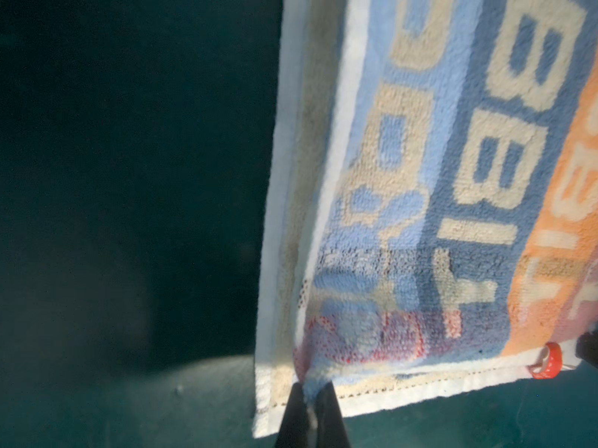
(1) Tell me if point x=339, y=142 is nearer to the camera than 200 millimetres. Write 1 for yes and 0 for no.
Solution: 1
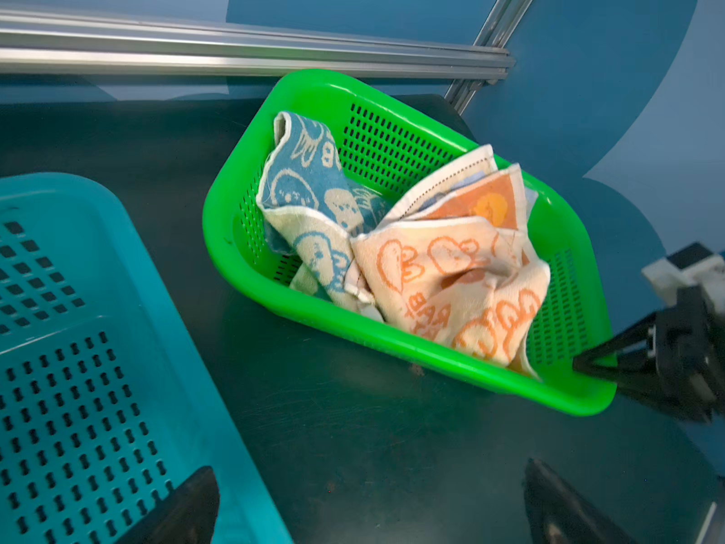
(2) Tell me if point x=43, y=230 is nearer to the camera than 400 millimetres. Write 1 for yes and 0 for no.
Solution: 1
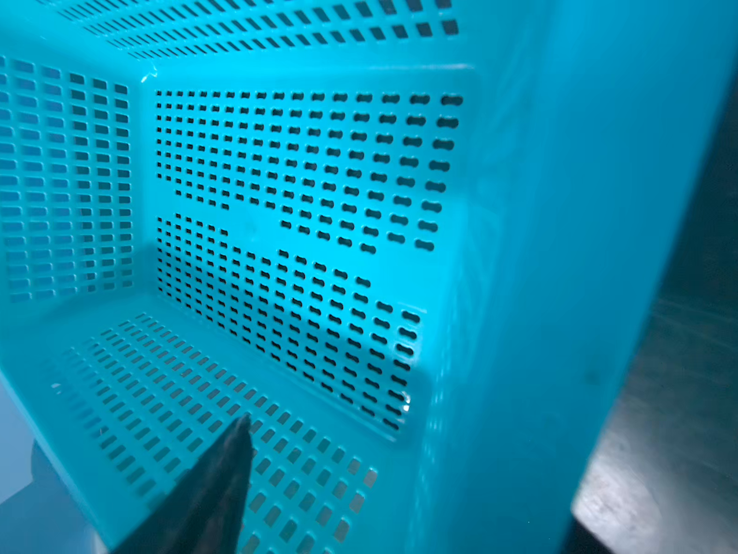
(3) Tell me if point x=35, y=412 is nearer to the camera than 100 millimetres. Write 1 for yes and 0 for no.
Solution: 0
